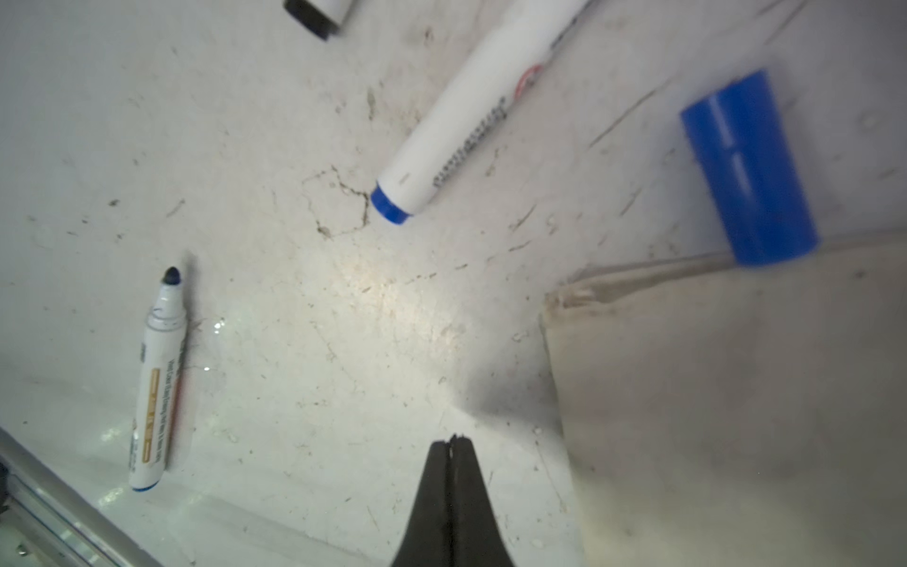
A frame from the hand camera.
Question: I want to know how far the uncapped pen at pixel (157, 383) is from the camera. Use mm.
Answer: 142

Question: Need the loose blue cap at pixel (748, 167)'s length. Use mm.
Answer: 36

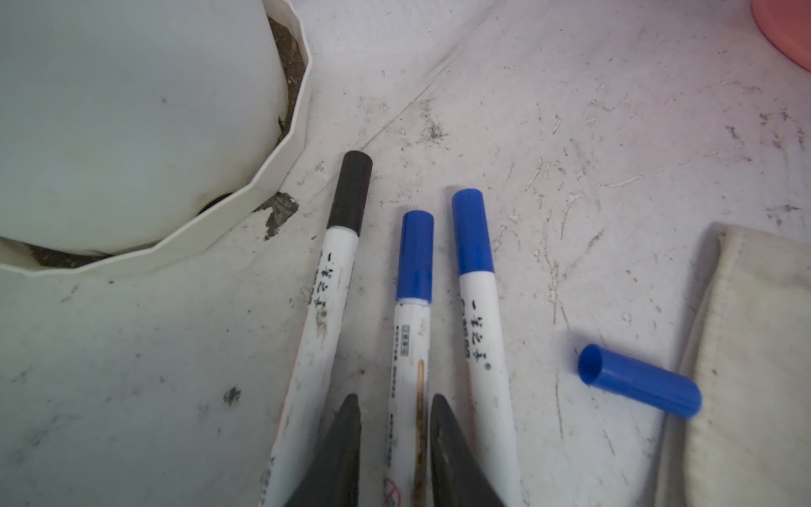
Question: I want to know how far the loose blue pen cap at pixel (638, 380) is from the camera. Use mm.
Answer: 97

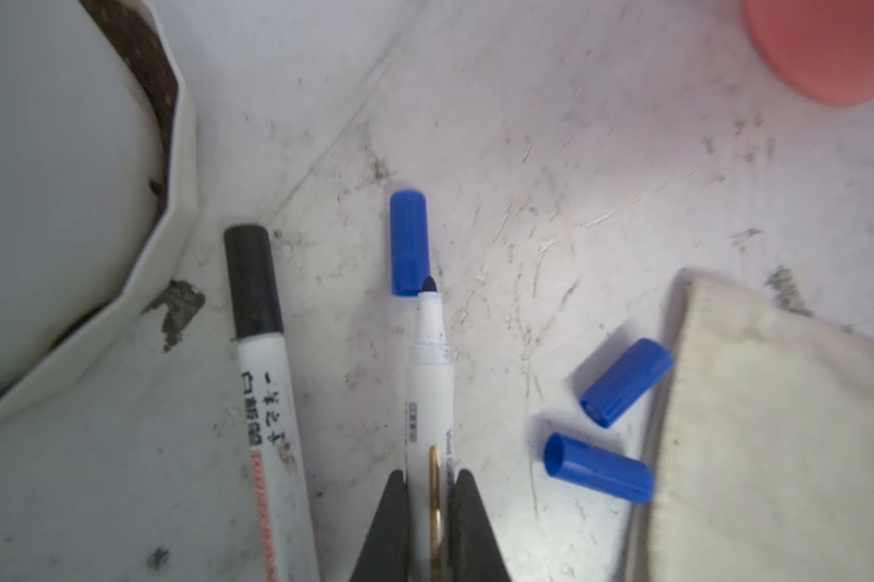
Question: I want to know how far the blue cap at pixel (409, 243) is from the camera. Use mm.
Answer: 119

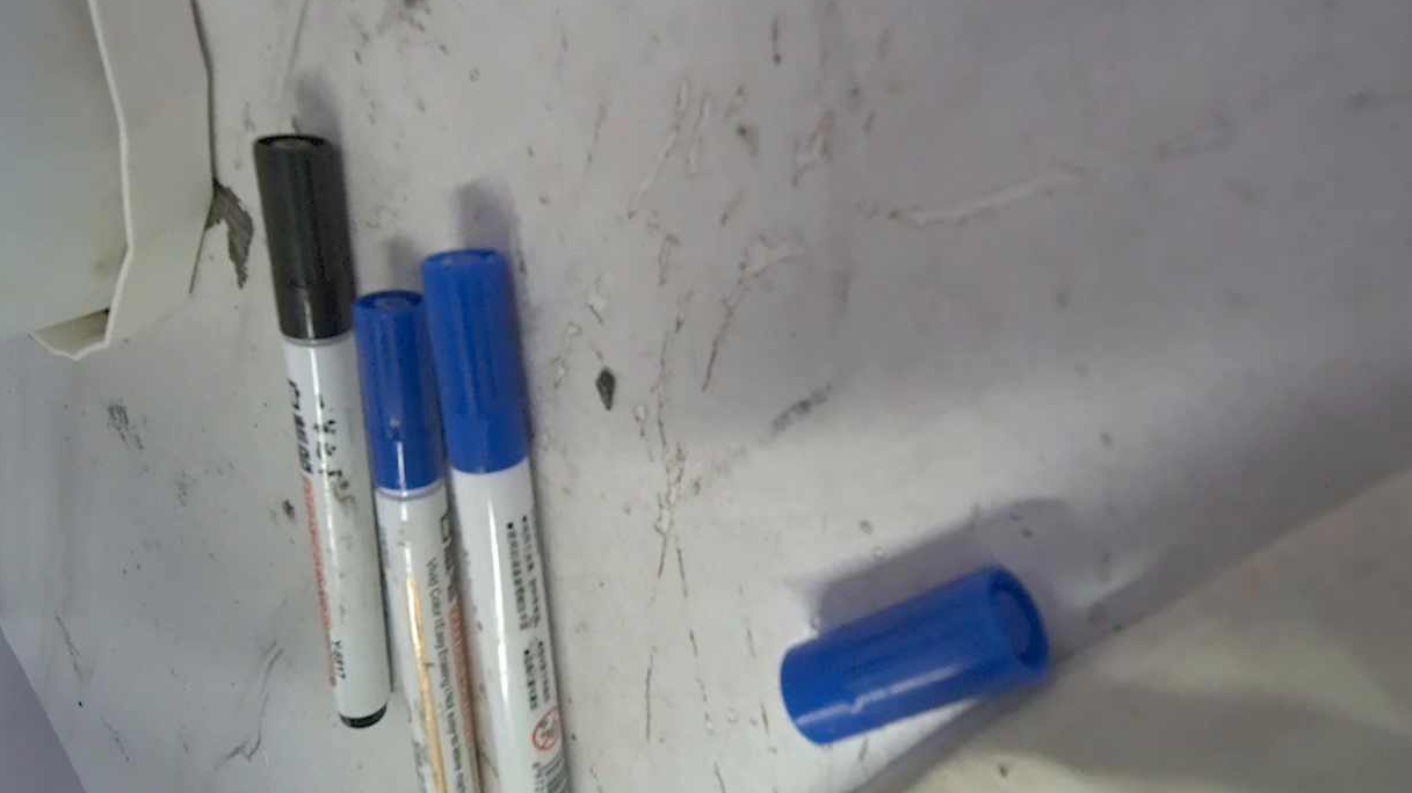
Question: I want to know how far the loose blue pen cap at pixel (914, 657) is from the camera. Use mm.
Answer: 102

